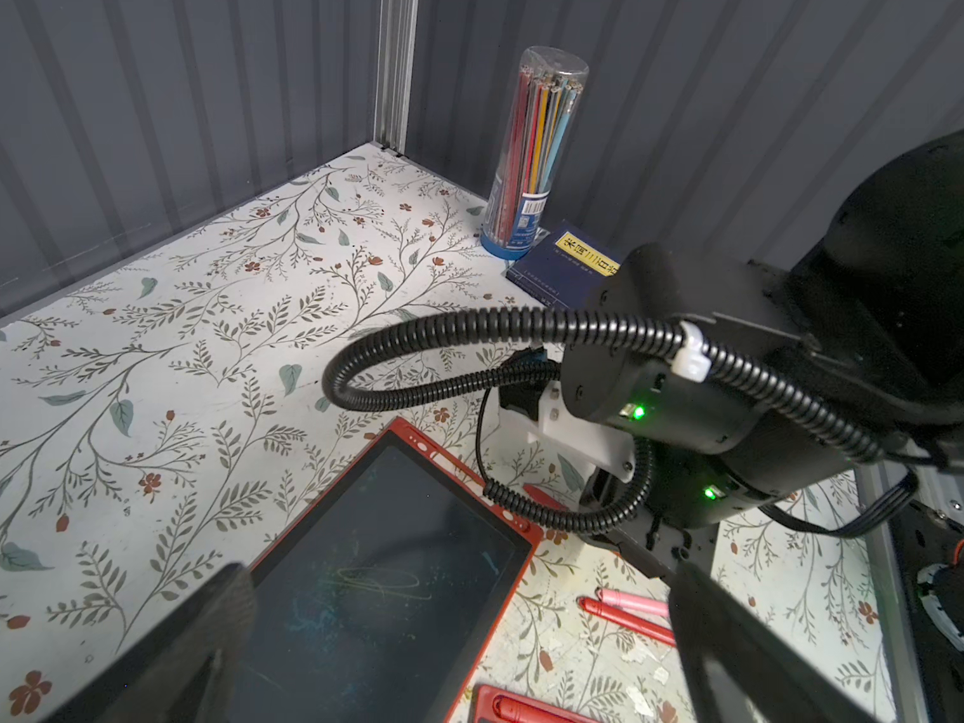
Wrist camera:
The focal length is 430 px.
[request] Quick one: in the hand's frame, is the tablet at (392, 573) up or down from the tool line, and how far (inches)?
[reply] 7 in down
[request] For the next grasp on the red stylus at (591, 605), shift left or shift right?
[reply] right
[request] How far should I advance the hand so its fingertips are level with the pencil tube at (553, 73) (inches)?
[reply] ~16 in
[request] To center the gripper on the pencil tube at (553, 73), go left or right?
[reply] right
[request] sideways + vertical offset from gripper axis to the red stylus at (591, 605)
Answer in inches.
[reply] 4 in to the right and 8 in down
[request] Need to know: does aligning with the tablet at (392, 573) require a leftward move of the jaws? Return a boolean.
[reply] true
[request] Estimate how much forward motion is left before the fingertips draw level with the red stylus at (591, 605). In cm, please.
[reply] ~12 cm
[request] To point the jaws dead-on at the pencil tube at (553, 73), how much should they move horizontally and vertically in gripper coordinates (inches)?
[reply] 4 in to the right and 5 in up
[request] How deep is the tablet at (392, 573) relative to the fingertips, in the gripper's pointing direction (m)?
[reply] ~0.12 m
